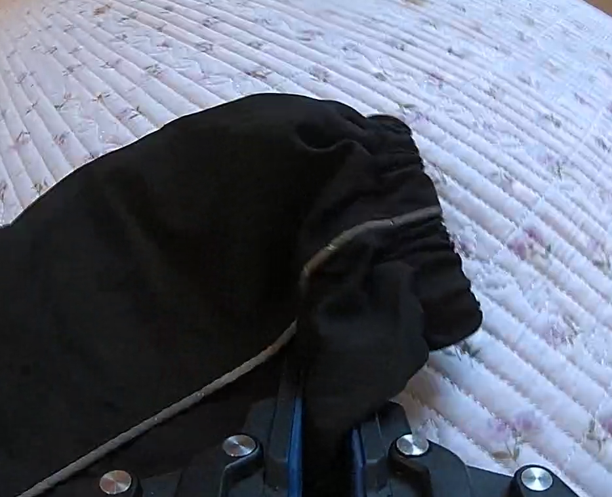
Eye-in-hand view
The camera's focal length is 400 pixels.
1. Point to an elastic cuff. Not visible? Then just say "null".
(409, 223)
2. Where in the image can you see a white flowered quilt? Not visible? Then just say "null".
(553, 92)
